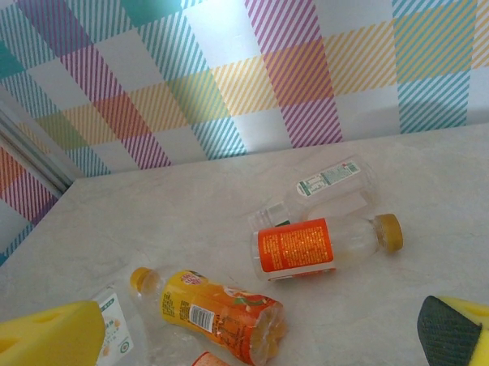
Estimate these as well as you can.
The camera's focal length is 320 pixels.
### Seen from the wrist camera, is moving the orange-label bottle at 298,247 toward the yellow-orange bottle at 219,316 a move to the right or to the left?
left

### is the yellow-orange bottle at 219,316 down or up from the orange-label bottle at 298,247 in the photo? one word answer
down

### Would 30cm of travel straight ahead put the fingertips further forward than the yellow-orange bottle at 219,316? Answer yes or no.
yes

